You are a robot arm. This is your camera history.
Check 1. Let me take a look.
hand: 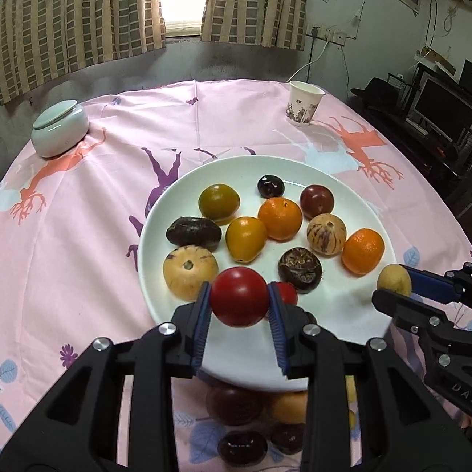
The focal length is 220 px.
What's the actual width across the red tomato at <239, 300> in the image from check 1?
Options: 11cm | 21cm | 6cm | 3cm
3cm
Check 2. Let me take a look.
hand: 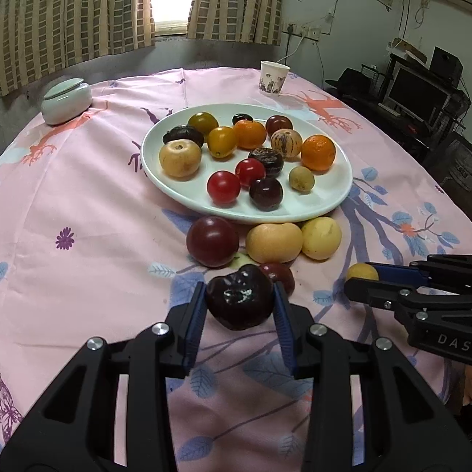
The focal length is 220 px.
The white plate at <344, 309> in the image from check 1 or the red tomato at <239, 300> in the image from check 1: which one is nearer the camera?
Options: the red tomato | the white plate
the red tomato
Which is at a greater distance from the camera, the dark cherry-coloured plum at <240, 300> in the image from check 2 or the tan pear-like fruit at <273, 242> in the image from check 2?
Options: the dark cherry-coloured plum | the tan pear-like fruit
the tan pear-like fruit
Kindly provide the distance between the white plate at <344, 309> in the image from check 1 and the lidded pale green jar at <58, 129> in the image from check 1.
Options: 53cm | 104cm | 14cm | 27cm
53cm
